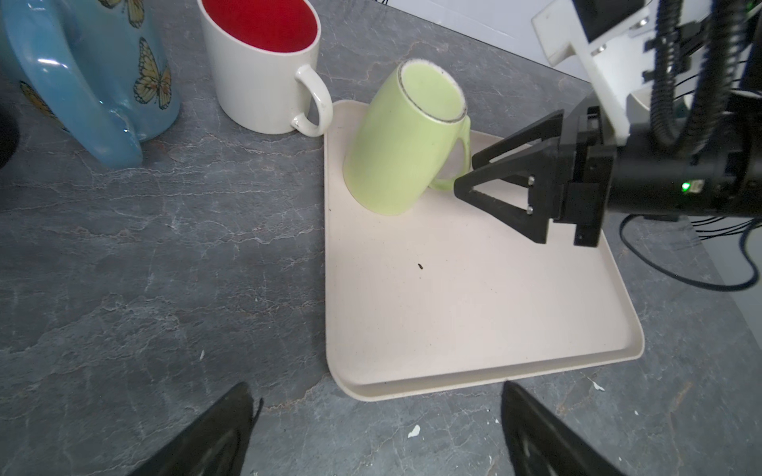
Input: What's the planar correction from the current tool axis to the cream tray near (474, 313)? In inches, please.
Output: Right by 3.7 inches / down by 3.5 inches
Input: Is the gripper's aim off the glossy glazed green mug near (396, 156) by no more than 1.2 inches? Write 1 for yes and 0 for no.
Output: 0
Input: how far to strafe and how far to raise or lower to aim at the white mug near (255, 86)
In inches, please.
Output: Left by 3.7 inches / up by 3.7 inches
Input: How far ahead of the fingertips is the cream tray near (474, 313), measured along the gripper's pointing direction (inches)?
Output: Approximately 5.5 inches
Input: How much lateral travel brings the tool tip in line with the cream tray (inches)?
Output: Right by 3.7 inches
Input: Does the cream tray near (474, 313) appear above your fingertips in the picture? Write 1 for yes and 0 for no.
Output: 1
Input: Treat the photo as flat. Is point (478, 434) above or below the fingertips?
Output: Below
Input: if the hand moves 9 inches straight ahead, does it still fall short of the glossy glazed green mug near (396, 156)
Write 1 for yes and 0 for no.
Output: 0
